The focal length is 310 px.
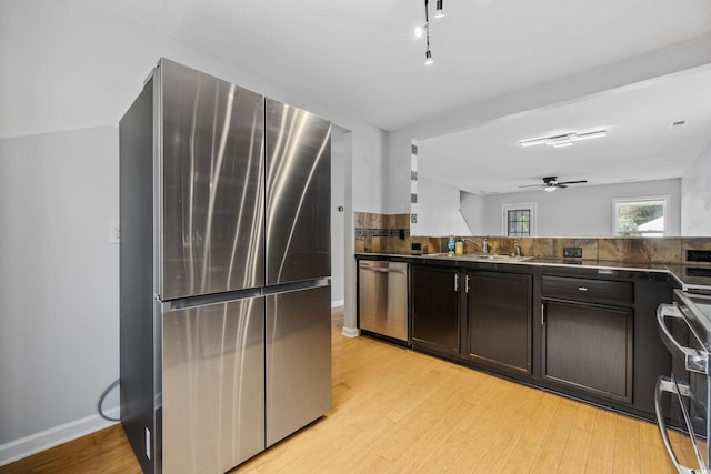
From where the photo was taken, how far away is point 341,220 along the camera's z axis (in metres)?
4.98

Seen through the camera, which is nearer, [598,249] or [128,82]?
[128,82]

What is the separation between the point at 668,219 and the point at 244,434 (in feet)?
29.4

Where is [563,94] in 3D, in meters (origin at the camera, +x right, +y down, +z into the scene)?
(1.77, -1.21, 2.64)

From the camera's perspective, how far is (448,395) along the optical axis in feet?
7.37

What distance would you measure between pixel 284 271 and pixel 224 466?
0.93 m

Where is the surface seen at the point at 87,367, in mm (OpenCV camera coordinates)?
(-1539, 752, 1787)

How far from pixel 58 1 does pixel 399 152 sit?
3.07 meters

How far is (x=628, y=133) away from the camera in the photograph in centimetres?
387

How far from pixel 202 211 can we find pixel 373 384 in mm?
1829

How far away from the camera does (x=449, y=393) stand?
2.28 m

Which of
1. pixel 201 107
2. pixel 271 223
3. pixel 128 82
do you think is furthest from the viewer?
pixel 128 82

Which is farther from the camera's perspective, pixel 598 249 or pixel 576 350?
pixel 598 249

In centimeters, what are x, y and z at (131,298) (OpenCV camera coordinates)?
(-117, 32, 163)

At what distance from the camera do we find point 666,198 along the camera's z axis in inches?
261

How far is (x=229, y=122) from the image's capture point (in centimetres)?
143

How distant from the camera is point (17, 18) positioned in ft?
5.21

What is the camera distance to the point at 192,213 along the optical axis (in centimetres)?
131

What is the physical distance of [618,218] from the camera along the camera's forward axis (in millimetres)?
7141

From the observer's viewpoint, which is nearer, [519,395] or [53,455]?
[53,455]

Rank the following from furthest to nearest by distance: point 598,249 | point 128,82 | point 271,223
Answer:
1. point 598,249
2. point 128,82
3. point 271,223

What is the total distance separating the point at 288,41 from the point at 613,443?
3.16 m

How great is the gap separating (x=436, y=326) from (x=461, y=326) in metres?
0.26
